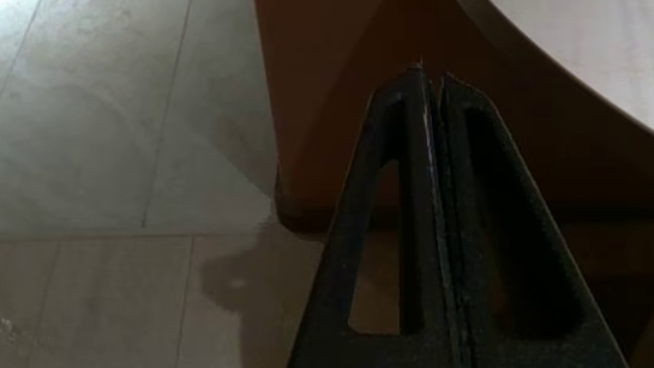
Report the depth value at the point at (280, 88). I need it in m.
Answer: 0.914 m
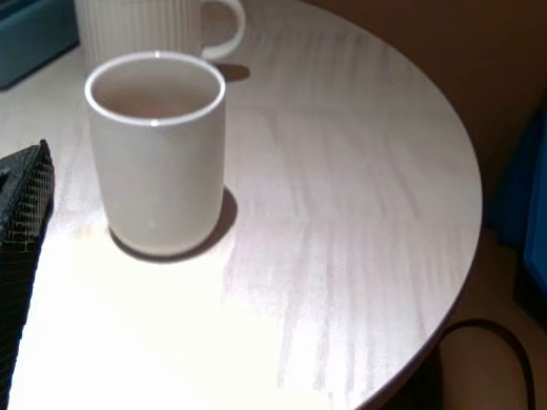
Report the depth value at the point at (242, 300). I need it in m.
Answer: 0.374 m
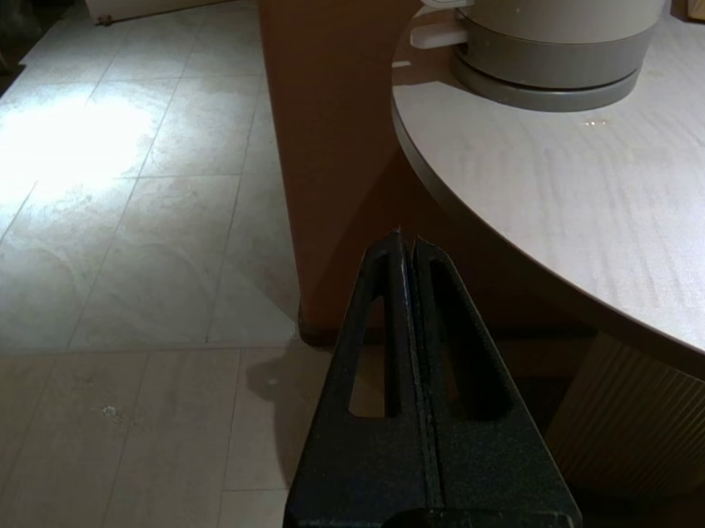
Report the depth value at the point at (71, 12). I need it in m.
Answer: 2.151 m
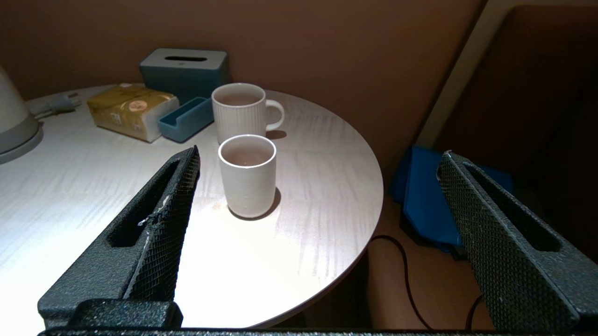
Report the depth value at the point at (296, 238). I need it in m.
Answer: 0.399 m
